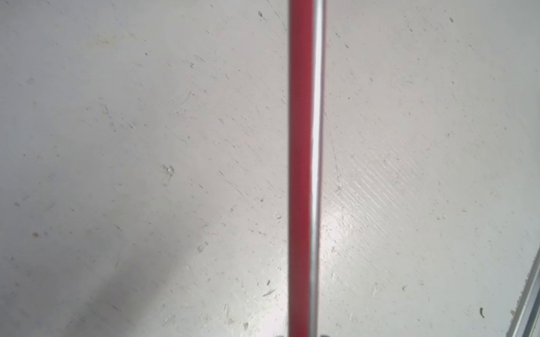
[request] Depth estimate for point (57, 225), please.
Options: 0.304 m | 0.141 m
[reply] 0.141 m
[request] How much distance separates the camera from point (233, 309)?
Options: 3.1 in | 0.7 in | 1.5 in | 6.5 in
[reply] 6.5 in
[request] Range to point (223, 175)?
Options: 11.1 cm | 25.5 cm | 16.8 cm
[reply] 16.8 cm
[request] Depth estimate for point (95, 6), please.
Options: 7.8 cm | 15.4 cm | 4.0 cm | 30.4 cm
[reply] 15.4 cm
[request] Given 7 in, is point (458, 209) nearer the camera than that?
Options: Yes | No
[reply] No
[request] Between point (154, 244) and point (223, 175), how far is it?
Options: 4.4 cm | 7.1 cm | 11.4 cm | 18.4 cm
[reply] 4.4 cm
